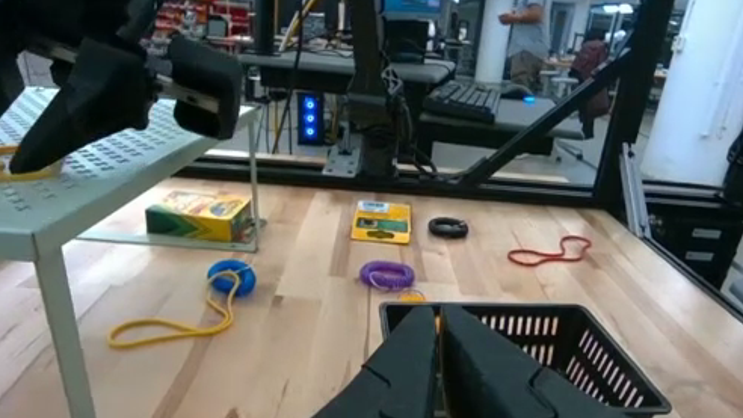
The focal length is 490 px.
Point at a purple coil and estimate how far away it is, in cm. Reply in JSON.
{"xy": [391, 276], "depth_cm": 50.0}
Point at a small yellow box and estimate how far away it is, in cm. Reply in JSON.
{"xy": [210, 218], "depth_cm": 54.3}
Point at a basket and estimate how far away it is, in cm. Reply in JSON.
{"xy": [559, 334], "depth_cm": 37.3}
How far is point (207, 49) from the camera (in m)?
0.27
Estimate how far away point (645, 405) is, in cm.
28.3
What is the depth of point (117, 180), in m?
0.24
